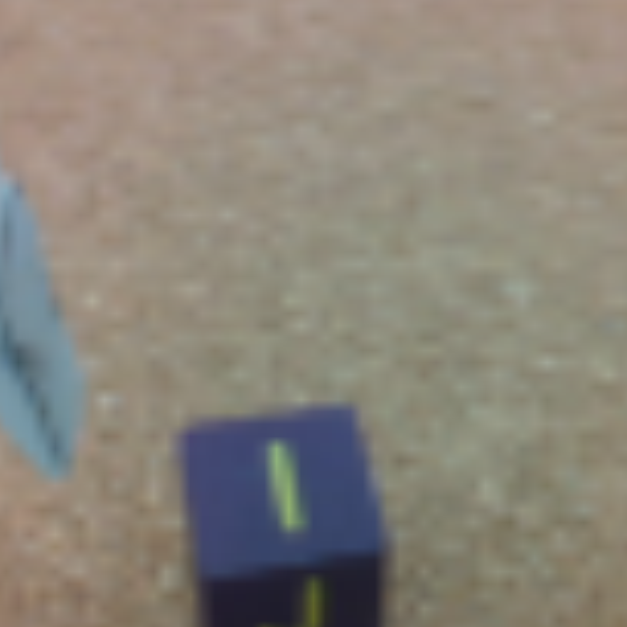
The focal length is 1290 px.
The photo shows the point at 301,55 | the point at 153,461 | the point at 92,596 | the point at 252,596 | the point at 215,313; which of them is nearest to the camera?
the point at 252,596

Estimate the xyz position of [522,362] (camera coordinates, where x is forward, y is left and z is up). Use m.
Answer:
(0.309, -0.050, -0.012)

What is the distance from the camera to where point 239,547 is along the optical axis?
0.231 m

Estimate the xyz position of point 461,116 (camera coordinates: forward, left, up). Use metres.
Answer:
(0.371, -0.042, 0.056)

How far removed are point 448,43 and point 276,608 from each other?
0.213m

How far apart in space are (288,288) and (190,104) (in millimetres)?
76

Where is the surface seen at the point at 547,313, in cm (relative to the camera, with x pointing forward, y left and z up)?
(32.0, -5.8, 0.0)

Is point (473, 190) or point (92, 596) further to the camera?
point (473, 190)

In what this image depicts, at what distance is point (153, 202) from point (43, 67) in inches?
2.61

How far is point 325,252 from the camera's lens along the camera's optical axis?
33.3cm

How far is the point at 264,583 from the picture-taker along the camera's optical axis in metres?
0.231

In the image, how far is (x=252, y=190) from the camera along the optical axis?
34.8cm

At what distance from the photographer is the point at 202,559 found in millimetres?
229

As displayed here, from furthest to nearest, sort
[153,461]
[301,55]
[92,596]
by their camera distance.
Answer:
[301,55]
[153,461]
[92,596]

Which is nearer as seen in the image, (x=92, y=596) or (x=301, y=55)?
(x=92, y=596)

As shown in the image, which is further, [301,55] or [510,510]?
[301,55]

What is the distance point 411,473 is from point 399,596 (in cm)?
3.1

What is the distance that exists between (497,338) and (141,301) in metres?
0.087

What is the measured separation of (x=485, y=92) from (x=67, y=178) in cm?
12.2

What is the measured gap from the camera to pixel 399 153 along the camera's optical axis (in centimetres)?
35.9

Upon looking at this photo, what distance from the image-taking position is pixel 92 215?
13.39 inches

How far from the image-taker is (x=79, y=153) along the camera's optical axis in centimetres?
35.6

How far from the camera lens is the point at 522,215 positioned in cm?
34.4
